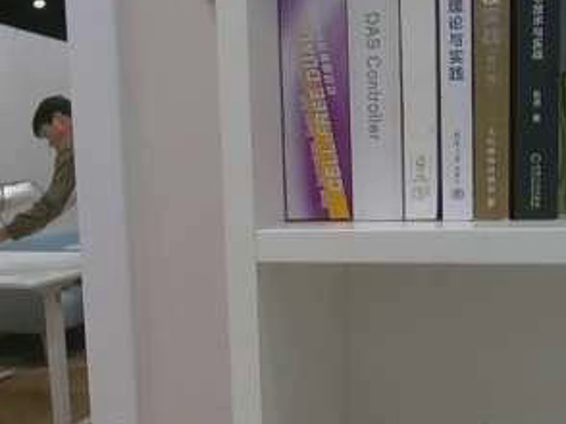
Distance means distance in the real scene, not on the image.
distance from the spot at pixel (116, 64) to the spot at pixel (183, 232) is roughly seventeen centimetres
The camera is separated from the spot at pixel (220, 249) by seventy centimetres.
From the lens, the spot at pixel (476, 184) is about forty-four centimetres away.
Straight-line distance, the spot at pixel (58, 374) to the spot at pixel (20, 66): two hundred ninety-five centimetres.
Of the spot at pixel (58, 374) and the spot at pixel (116, 64), nearest the camera position is the spot at pixel (116, 64).
The spot at pixel (20, 66) sits deeper in the scene than the spot at pixel (183, 232), by four hundred sixty-one centimetres.
